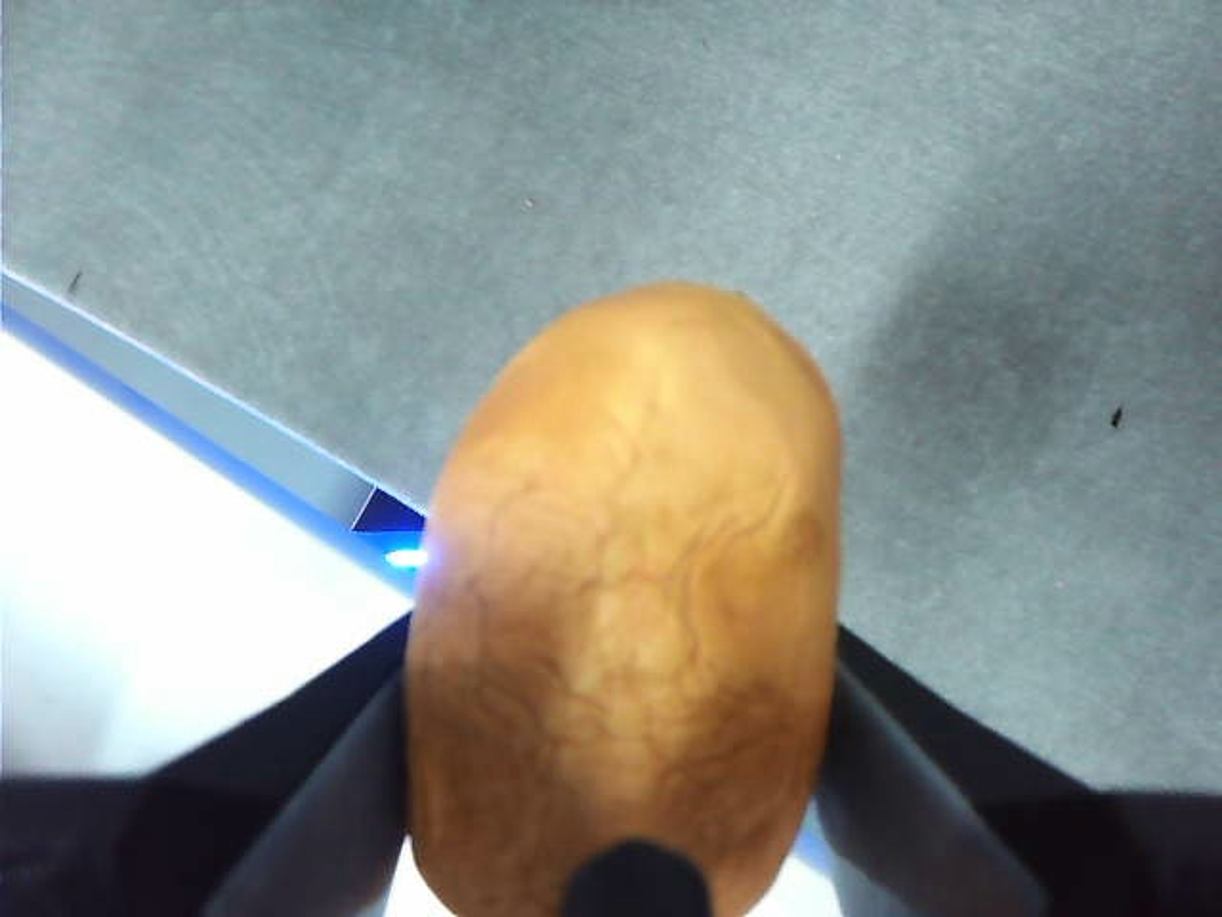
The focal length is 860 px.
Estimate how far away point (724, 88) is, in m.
0.270
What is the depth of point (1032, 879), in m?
0.071
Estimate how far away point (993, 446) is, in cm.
25.8
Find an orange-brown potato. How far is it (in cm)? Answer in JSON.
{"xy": [621, 650], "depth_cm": 8.4}
